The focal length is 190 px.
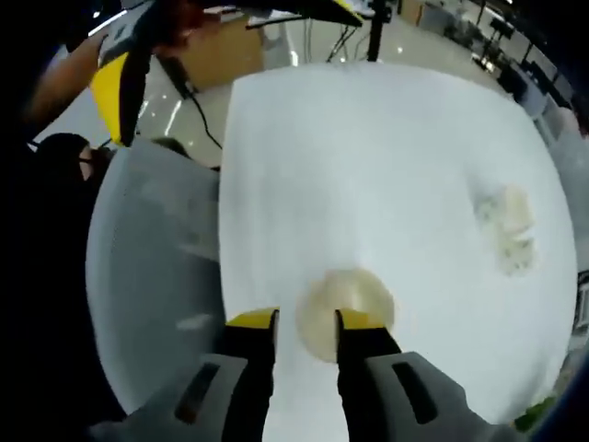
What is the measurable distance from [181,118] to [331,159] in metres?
2.073

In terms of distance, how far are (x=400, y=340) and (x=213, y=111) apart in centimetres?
191.5

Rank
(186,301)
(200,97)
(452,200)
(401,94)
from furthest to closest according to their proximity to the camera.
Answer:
1. (200,97)
2. (401,94)
3. (452,200)
4. (186,301)

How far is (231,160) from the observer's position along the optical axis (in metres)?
0.288

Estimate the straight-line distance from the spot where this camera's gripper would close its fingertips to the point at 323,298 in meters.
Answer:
0.100

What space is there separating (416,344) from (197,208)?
36.2 centimetres

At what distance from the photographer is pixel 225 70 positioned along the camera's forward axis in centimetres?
130.6

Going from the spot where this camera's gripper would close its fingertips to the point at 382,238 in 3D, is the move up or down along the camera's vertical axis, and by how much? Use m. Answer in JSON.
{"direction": "up", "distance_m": 0.037}

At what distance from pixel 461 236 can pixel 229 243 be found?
338 mm

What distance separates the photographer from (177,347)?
7.03 inches

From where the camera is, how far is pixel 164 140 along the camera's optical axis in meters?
0.633

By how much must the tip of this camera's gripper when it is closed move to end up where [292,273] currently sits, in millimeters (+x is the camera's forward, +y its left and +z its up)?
(105, 25, -6)

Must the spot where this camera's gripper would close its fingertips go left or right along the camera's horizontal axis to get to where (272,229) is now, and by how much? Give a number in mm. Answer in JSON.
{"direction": "left", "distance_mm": 51}

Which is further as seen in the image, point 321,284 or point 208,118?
point 208,118

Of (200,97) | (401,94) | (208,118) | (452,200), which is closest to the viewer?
(452,200)

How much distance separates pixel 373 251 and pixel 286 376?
198mm

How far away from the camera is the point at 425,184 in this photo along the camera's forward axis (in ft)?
0.813

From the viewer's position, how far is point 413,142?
0.884 feet

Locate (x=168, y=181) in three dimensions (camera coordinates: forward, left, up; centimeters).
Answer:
(21.4, 18.2, 5.7)

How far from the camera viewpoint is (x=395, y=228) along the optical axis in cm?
23.6

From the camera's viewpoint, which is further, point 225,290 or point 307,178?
point 307,178

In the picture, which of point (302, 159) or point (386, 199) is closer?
point (386, 199)

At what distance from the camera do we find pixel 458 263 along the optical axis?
212 mm

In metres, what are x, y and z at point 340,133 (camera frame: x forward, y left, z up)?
(0.283, -0.058, 0.144)

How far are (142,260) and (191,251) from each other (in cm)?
7.8

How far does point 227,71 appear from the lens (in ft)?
4.358

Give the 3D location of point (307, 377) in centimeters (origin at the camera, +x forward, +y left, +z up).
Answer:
(19.3, -0.5, -19.6)
